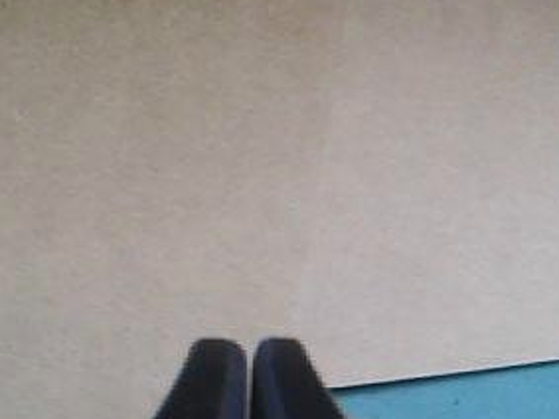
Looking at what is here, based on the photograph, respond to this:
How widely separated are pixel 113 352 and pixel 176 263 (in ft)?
0.085

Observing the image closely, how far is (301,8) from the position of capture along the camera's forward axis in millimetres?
280

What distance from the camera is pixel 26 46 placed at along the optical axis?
10.55 inches

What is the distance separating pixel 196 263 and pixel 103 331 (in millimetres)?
27

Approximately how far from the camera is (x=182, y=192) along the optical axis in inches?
9.80

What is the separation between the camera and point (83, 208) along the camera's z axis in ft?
0.819

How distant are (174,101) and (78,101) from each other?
0.088 ft

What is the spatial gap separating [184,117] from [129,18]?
38 mm

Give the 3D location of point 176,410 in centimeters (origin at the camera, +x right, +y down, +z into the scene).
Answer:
(-1.0, 2.0, 9.9)

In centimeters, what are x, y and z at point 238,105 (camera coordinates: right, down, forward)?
(-1.1, -2.8, 26.0)

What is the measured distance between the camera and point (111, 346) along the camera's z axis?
0.770 feet

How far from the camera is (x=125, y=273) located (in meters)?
0.238

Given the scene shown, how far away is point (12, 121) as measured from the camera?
0.259m

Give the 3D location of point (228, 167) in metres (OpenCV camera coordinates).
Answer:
(-0.013, -0.011, 0.252)

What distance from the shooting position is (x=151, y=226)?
0.244 metres

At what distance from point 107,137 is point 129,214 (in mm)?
27

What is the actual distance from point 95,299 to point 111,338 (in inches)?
0.41

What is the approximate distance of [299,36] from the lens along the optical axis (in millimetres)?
272
